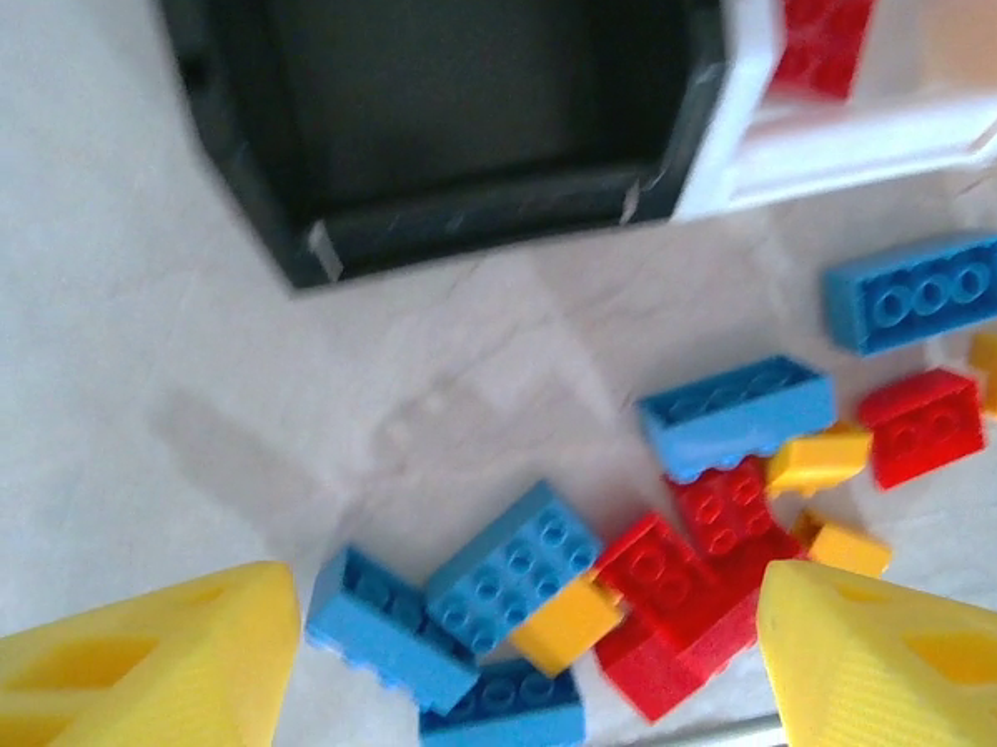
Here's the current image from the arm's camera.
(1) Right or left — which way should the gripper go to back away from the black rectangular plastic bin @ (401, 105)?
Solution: right
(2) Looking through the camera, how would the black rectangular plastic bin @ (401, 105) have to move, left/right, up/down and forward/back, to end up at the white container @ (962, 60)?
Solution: 18.9 cm right / 2.0 cm up / 1.1 cm forward
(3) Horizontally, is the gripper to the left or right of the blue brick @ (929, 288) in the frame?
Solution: left
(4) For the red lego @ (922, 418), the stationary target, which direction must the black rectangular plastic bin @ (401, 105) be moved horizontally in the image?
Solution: right
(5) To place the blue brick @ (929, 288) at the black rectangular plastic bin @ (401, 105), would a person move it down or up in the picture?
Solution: up
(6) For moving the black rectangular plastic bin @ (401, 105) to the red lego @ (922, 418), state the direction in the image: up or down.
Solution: down
